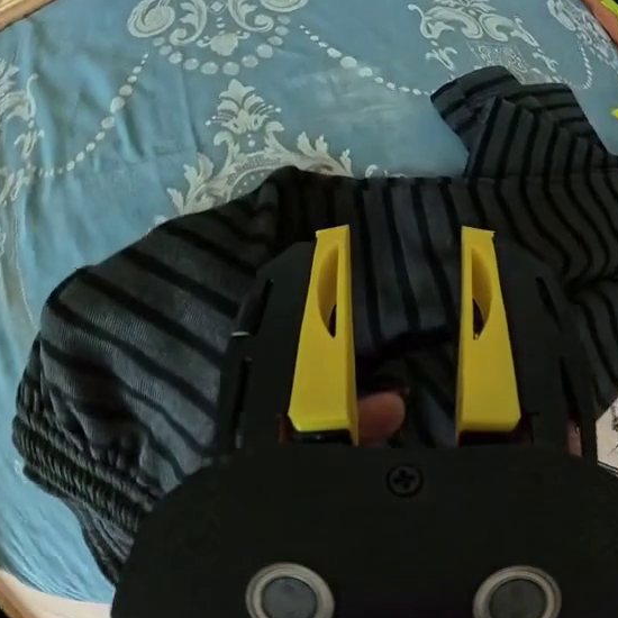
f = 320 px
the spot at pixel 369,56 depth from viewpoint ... 331 millimeters
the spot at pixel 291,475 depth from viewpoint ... 59 millimeters
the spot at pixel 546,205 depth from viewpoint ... 255 millimeters
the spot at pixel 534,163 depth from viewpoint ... 269 millimeters
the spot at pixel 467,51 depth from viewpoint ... 340 millimeters
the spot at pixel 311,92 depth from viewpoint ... 328 millimeters
